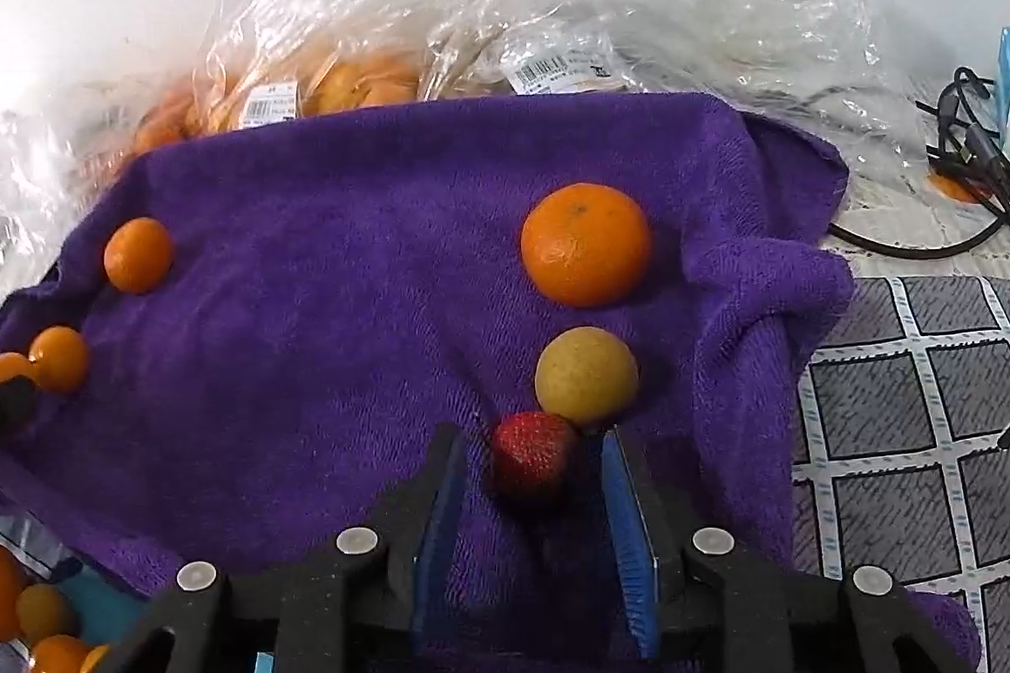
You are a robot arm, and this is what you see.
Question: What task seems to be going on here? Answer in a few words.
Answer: Picking up fruit with a gripper

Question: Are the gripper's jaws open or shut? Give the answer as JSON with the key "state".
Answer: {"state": "open"}

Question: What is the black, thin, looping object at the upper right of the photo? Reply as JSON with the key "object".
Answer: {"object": "cable"}

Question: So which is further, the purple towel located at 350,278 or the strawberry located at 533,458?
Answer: purple towel

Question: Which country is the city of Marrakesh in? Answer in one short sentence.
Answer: Marrakesh is in Morocco.

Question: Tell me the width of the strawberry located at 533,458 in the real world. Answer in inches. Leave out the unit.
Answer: 0.7

